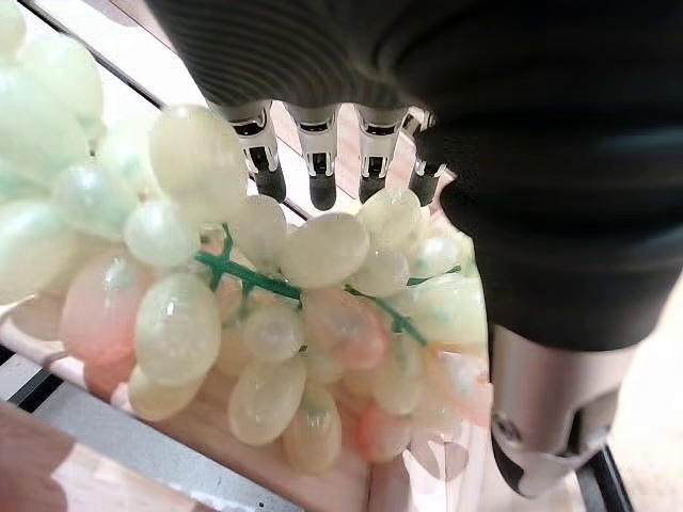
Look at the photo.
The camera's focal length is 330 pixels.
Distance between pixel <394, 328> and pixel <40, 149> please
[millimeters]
About 136 mm
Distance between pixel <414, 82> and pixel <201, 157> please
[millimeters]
About 64 mm
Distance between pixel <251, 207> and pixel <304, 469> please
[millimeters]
About 101 mm
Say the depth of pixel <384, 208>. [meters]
About 0.135 m
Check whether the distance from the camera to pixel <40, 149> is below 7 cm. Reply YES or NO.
NO
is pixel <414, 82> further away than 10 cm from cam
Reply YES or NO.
NO
